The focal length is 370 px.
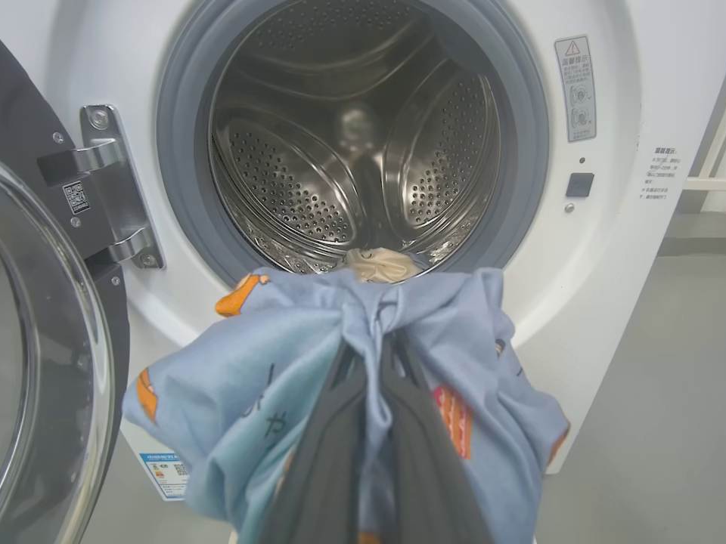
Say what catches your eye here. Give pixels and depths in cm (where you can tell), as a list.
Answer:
- garment (258,378)
- door hinge (106,189): 29.3 cm

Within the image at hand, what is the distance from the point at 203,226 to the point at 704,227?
1550mm

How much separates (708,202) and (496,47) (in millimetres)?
1543

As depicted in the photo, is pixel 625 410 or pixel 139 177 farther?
pixel 625 410

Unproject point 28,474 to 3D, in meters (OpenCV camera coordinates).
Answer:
(-0.205, 0.124, 0.231)

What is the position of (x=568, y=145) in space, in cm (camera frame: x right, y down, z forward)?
(17.7, -11.0, 31.1)

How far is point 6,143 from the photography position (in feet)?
0.707

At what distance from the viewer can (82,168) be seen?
27.2 cm

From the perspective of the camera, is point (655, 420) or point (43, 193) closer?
point (43, 193)

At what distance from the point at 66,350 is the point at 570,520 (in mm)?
612

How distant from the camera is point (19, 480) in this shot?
0.757 ft

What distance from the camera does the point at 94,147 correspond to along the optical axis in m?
0.278

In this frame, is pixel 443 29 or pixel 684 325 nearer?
pixel 443 29

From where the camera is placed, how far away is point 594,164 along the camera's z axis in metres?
0.319

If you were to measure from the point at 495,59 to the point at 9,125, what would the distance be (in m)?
0.321

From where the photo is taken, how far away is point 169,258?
0.357m

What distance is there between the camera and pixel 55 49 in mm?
256

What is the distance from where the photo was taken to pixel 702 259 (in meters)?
1.110
